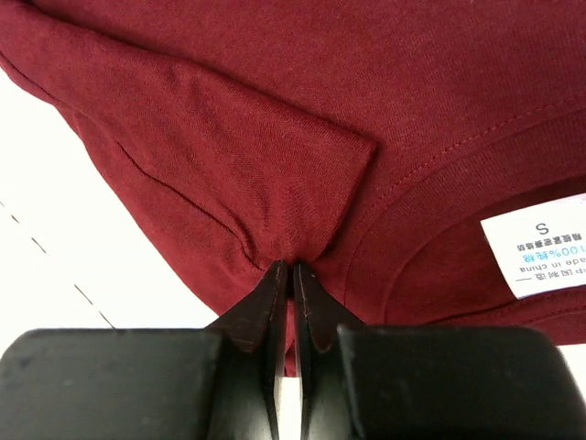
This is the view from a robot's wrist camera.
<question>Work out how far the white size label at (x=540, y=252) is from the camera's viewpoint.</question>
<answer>around 11.7 cm</answer>
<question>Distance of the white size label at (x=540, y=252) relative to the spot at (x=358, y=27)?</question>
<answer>around 9.3 cm</answer>
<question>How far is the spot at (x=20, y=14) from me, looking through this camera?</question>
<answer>around 14.8 cm</answer>
